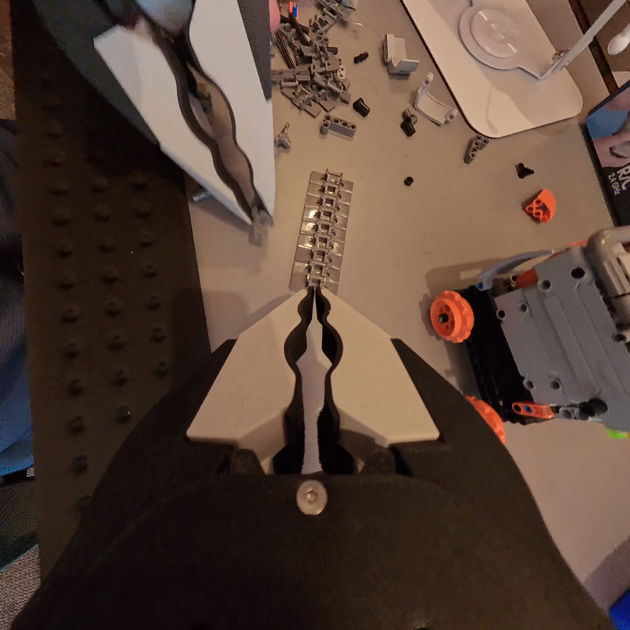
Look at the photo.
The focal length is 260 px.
Figure out whether the spot at pixel column 36, row 306 or the spot at pixel column 478, row 153 is nearer the camera. Tell me briefly.
=> Should be the spot at pixel column 36, row 306.
What's the camera's distance to the spot at pixel column 375, row 366? Measure in millimetres. Tell me briefly.
=> Maybe 84 millimetres.
Camera distance of the spot at pixel column 439, row 391? Measure in millimetres. Tell me briefly.
=> 76 millimetres or so.
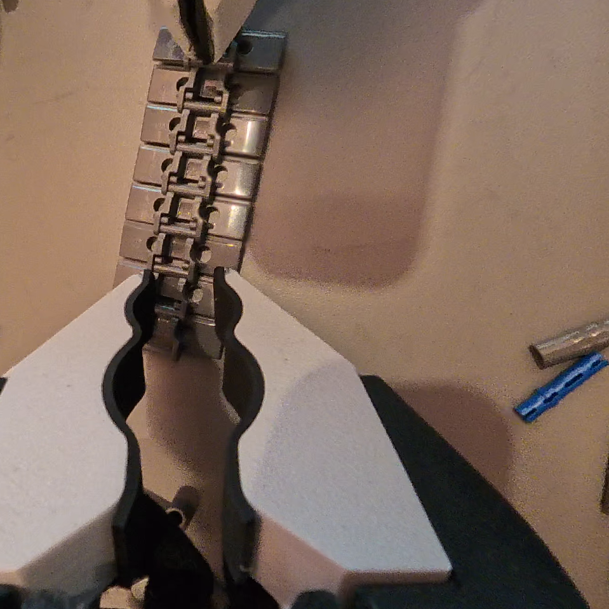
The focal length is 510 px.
Figure out whether the spot at pixel column 495, row 329 or the spot at pixel column 98, row 387 is nearer the camera. Tell me briefly.
=> Should be the spot at pixel column 98, row 387.
What's the camera's distance to the spot at pixel column 261, row 265? Measure in millimetres. Tell me briefly.
=> Maybe 156 millimetres.
Camera distance of the spot at pixel column 350, row 491? Measure in millimetres. Tell me briefly.
=> 75 millimetres or so.
